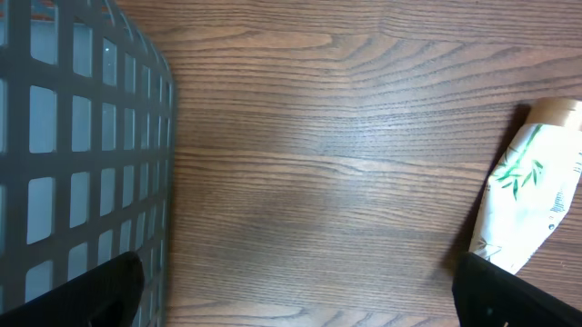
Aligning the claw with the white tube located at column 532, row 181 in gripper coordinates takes 21.9 centimetres right and 5.9 centimetres down.
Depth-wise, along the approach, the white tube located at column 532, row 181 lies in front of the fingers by 16.3 centimetres.
